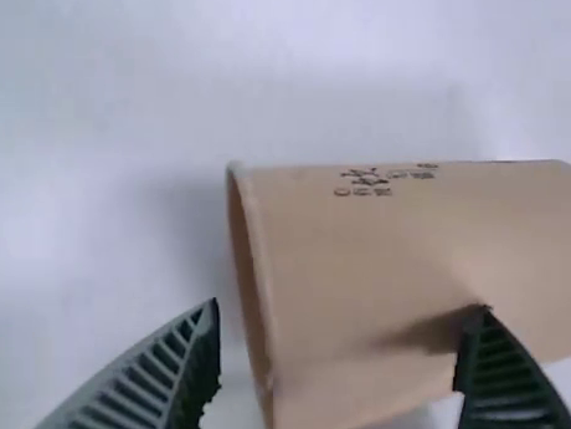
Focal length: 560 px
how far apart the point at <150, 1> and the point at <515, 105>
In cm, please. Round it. 13
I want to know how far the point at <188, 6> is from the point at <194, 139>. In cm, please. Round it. 5
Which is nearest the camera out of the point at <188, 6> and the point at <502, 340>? point at <502, 340>
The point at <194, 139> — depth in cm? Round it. 20
